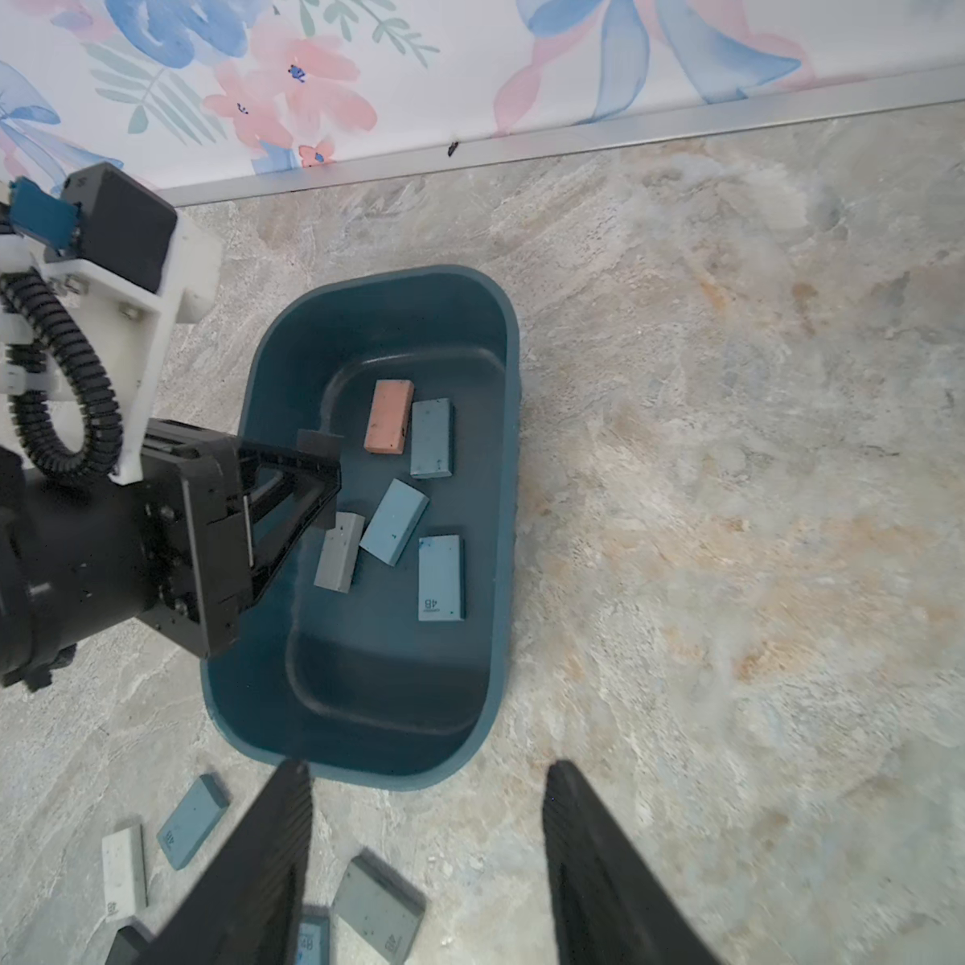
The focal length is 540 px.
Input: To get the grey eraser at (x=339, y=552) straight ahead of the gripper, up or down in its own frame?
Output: Down.
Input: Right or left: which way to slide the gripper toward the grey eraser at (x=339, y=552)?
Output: Left.
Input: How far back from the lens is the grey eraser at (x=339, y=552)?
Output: 0.329 m.
